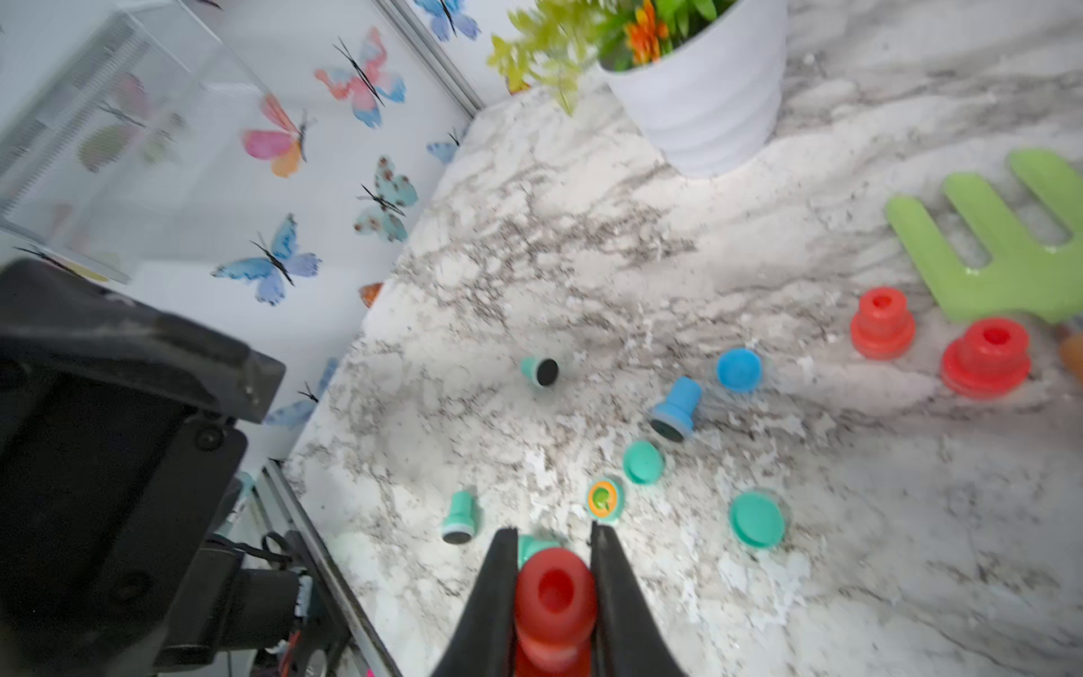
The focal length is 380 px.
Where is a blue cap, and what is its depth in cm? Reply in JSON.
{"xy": [739, 370], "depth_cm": 24.2}
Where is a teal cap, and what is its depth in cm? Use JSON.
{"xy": [645, 464], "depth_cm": 25.1}
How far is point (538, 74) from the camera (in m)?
0.335
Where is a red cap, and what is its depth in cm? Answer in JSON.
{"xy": [987, 363], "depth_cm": 16.1}
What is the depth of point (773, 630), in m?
0.184
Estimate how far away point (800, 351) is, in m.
0.230
